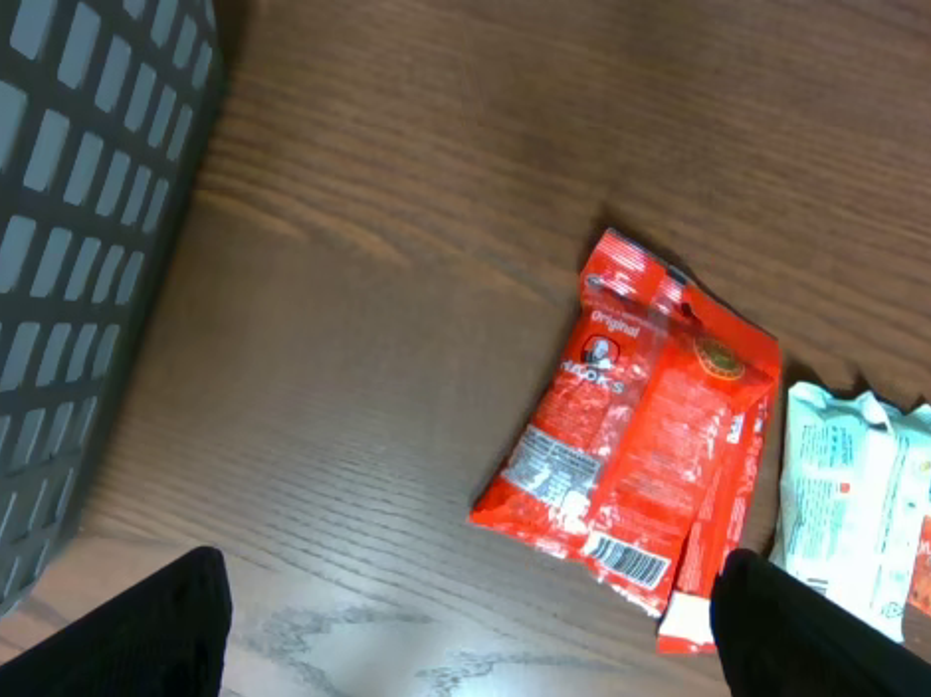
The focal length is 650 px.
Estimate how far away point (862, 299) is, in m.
0.345
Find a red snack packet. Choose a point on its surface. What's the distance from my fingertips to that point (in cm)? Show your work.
Where the fingertips would meet: pixel (460, 584), depth ≈ 9.5 cm
Red snack packet: pixel (533, 503), depth ≈ 32.1 cm
Ahead = object depth - fingertip depth = 32.1 - 9.5 = 22.6 cm
Right of the fingertips ≈ 3.5 cm
Down from the fingertips ≈ 3.9 cm
Total distance = √(ahead² + right² + down²) = √(22.6² + 3.5² + 3.9²) = 23.2 cm
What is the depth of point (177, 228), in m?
0.349
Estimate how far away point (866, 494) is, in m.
0.317
